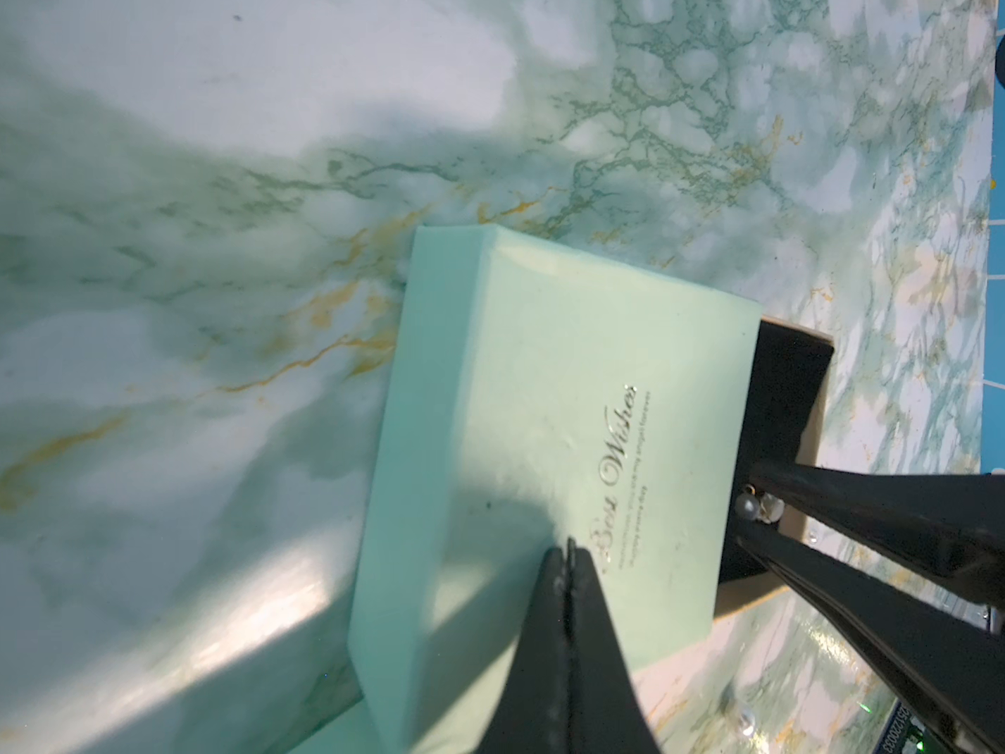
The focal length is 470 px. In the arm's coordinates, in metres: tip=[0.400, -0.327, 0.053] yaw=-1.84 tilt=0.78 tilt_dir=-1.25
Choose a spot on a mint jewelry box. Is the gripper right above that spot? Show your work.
Mint jewelry box: at (570, 373)
Going straight down, the gripper lands at: (461, 511)
Offset right in the picture ≈ 0.006 m
Offset up in the picture ≈ 0.039 m
Picture right, in the arm's axes = (cos(yaw), sin(yaw)) = (cos(-1.84), sin(-1.84)) = (-0.266, -0.964)
Picture up, in the arm's axes = (-sin(yaw), cos(yaw)) = (0.964, -0.266)
Move = offset right × picture right + offset up × picture up = 0.006 × (-0.266, -0.964) + 0.039 × (0.964, -0.266) = (0.036, -0.016) m
New position = tip + move = (0.400, -0.327) + (0.036, -0.016) = (0.436, -0.343) m
Distance to move = √(0.036² + (-0.016)²) = 0.039 m
Lined up (within 0.02 m)? 0.039 ≥ 0.02, so no
